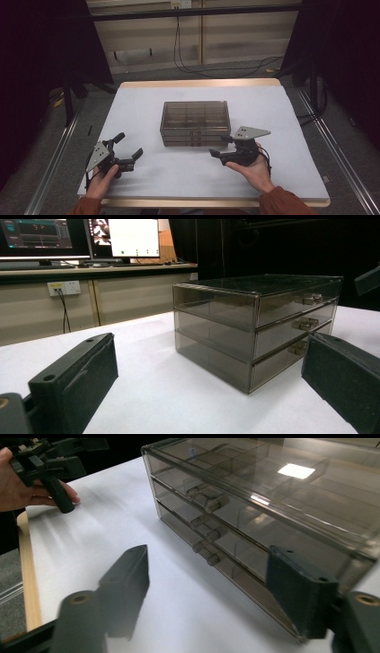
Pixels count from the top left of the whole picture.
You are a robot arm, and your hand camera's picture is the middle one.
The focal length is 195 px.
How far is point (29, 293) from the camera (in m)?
0.92
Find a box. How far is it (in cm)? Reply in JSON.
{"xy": [255, 327], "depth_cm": 18.1}
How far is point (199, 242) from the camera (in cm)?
126.6
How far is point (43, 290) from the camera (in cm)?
94.9
